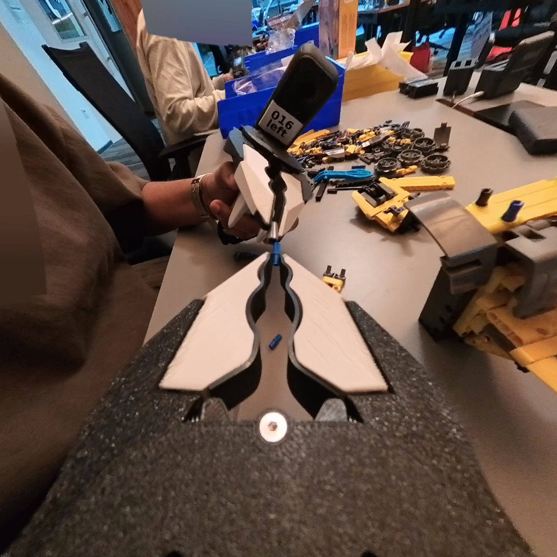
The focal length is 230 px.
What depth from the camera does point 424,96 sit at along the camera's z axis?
1.909 feet

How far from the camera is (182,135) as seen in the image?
0.94 m

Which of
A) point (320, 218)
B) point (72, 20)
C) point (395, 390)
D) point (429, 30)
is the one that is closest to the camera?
point (395, 390)

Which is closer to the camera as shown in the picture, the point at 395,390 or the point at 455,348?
the point at 395,390

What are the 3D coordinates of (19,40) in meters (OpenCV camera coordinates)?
(-2.836, -2.611, 2.560)

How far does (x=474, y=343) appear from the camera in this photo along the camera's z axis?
0.18 metres

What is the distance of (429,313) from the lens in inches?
7.74

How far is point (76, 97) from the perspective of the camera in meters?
3.15

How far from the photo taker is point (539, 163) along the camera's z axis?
0.33 m

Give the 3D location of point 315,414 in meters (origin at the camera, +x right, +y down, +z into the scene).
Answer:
(0.013, 0.046, 0.079)

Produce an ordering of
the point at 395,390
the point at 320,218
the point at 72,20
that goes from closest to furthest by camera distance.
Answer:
1. the point at 395,390
2. the point at 320,218
3. the point at 72,20

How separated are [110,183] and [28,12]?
4655 mm

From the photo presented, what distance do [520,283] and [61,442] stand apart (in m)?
0.33

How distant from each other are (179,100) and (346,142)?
0.72 m

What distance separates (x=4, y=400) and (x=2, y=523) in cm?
7.4

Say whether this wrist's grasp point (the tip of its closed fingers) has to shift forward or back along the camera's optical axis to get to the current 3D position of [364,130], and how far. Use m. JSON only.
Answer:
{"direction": "forward", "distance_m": 0.343}

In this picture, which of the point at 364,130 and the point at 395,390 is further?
the point at 364,130

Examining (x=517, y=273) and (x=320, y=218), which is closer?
(x=517, y=273)

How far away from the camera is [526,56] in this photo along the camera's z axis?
1.446 ft

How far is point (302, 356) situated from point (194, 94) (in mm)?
1163

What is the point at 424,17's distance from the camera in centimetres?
244.4

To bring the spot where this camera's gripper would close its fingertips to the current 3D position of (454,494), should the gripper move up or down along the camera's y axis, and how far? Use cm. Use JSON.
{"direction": "down", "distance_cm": 5.4}

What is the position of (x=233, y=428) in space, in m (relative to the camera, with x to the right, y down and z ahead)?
(-0.010, 0.033, 0.052)

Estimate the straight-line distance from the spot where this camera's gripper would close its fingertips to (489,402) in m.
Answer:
0.18

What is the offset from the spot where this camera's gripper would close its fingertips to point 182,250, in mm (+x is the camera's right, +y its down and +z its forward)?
(-146, -29, 202)

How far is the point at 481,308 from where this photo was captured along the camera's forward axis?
6.09 inches

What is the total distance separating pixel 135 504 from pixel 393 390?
0.203 feet
